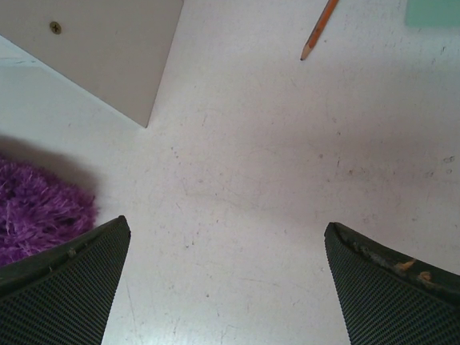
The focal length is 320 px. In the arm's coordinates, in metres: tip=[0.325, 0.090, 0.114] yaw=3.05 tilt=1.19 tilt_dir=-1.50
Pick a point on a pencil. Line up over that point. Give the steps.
Pencil: at (322, 27)
Spot straight below the gripper: (279, 249)
Offset right in the image: about 0.046 m
Offset up in the image: about 0.182 m
Image right, in the arm's axes = (cos(yaw), sin(yaw)) = (cos(3.05), sin(3.05)) = (-0.996, 0.091)
Image up, in the arm's axes = (-sin(yaw), cos(yaw)) = (-0.091, -0.996)
Move = offset right * image right + offset up * image up = 0.046 * (-0.996, 0.091) + 0.182 * (-0.091, -0.996) = (-0.062, -0.177) m
Goal = tip + move = (0.325, 0.090) + (-0.062, -0.177) = (0.263, -0.087) m
Length of the move = sqrt((-0.062)^2 + (-0.177)^2) = 0.188 m
Lined up before moving (within 0.02 m)? 0.188 >= 0.02, so no
